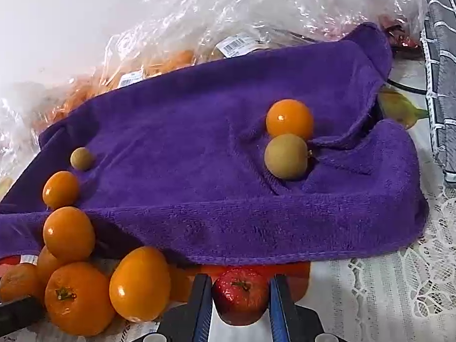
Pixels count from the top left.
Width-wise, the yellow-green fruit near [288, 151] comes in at 2.6 cm.
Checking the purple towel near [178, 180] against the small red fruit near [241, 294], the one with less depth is the small red fruit.
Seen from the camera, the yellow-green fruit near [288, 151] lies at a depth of 17.5 cm.
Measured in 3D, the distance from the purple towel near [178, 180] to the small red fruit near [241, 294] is 13.1 cm.
